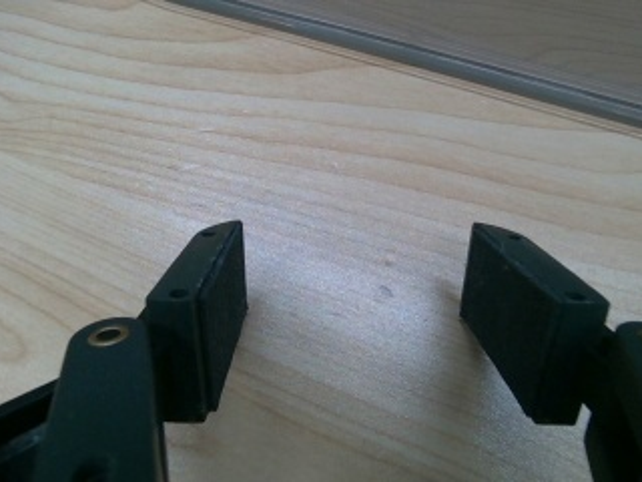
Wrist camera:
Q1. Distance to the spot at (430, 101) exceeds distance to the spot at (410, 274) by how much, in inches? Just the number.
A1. 1.2

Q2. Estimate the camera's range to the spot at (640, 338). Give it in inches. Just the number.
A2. 2.4

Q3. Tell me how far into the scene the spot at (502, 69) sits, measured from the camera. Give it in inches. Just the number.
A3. 5.9

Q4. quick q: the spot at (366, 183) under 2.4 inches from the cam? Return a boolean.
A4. false

